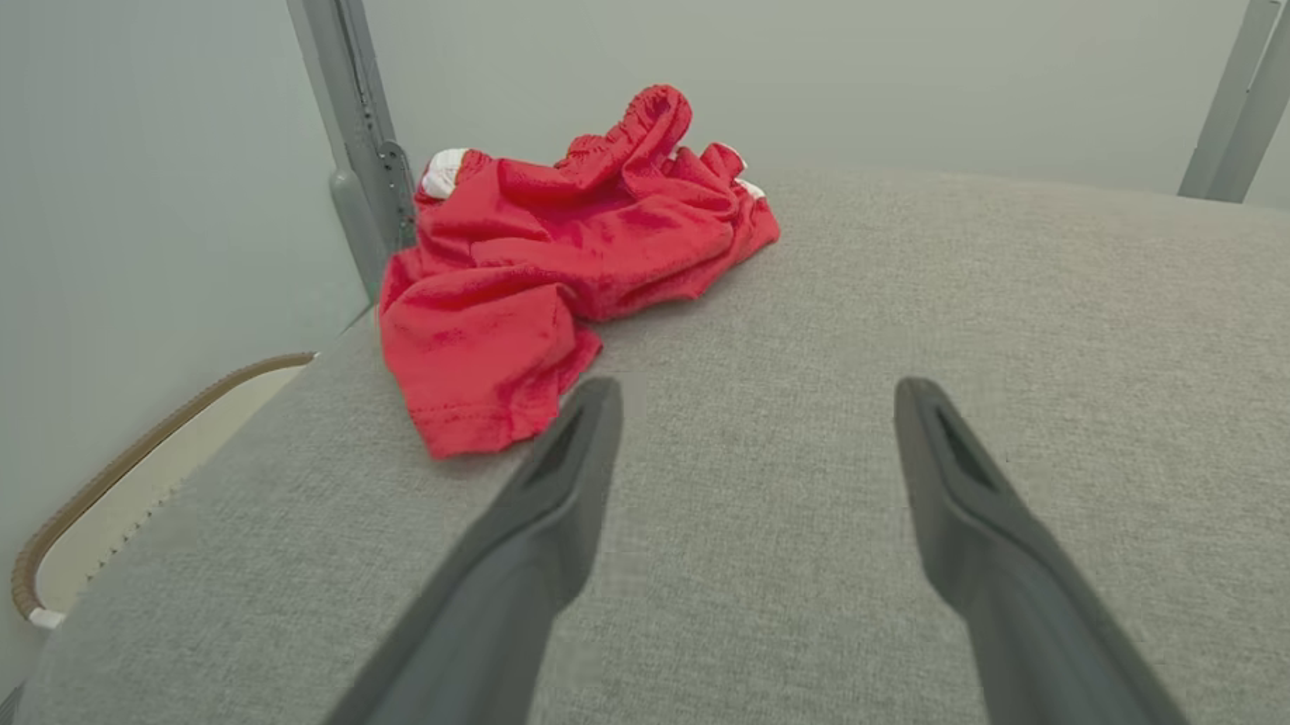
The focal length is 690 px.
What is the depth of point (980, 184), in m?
0.48
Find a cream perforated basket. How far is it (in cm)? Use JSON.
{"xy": [96, 521], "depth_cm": 49.6}
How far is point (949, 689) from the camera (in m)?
0.19
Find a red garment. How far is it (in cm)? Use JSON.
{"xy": [477, 343], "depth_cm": 27.7}
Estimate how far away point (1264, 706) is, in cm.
18.8
